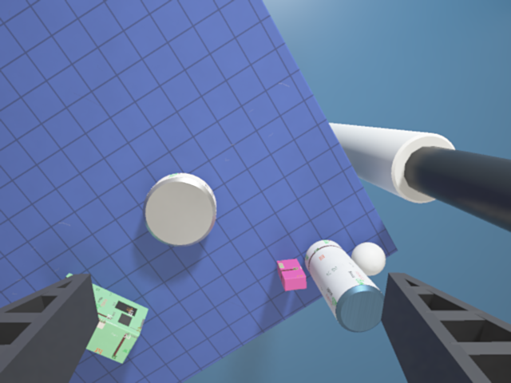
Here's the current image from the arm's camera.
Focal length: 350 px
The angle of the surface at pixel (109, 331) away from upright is 90°.
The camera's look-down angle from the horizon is 76°.
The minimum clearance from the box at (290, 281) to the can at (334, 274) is 0.4 inches.
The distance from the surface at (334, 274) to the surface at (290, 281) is 2.5 inches.
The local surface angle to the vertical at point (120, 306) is 0°.
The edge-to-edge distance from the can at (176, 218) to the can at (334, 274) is 5.2 inches.
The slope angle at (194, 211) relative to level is 0°.
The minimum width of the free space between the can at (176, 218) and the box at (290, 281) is 4.1 inches.
